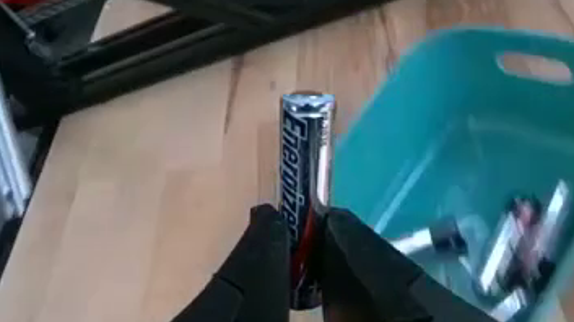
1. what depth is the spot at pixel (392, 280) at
That's 75 mm.
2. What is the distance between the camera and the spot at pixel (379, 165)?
Close to 271 mm.
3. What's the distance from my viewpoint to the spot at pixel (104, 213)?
I'd estimate 380 mm.
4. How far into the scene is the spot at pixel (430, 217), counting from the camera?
It's roughly 272 mm from the lens.
